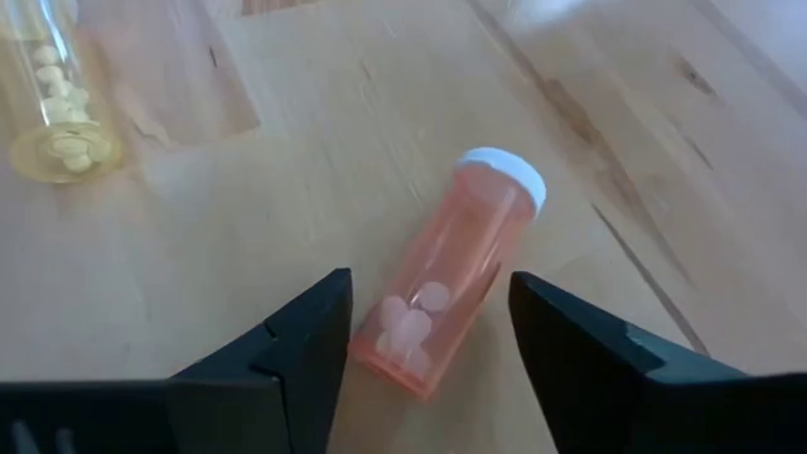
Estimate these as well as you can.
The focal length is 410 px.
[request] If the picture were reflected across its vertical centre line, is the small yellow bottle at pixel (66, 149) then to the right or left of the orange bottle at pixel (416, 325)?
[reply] right
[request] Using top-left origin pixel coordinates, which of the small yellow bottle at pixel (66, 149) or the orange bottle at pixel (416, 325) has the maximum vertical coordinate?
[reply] the orange bottle
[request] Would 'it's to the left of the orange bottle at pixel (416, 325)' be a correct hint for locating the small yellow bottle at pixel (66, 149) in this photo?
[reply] yes
